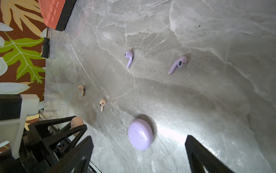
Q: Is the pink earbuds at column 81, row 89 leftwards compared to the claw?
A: yes
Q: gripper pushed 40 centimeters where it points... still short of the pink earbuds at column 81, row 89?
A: no
